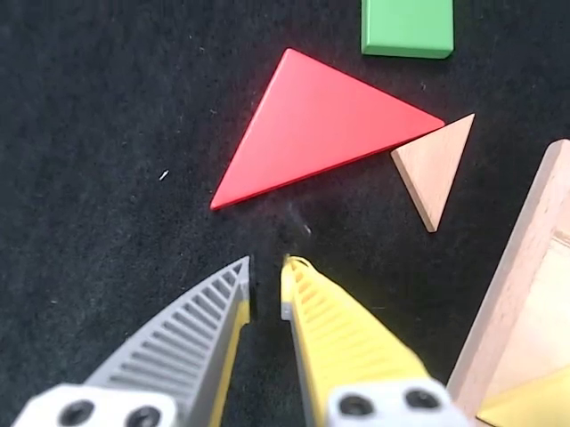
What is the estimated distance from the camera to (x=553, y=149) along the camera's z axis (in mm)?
161

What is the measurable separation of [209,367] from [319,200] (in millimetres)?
83

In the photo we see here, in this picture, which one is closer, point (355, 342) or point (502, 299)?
point (355, 342)

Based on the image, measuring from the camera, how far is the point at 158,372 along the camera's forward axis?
0.276 feet

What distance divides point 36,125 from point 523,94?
0.190 m

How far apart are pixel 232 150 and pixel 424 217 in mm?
77

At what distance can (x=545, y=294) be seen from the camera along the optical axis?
0.156m

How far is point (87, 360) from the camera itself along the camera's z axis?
14.6cm

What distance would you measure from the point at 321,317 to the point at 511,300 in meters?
0.093

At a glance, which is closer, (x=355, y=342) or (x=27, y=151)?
(x=355, y=342)

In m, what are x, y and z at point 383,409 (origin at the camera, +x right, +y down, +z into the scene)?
(0.019, 0.035, 0.071)

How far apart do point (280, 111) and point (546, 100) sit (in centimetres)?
10.9

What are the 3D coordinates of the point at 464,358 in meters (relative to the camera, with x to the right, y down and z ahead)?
(0.070, 0.056, 0.151)

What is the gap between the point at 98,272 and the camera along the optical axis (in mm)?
149

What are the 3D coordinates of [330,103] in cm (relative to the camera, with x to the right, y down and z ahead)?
(2.0, -3.9, 14.9)

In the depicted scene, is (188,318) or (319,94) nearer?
(188,318)

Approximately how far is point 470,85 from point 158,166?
0.418ft

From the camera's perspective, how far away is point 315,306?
110mm

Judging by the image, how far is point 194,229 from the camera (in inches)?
5.97

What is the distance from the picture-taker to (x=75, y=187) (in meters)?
0.151

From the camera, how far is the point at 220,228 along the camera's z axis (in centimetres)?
15.2
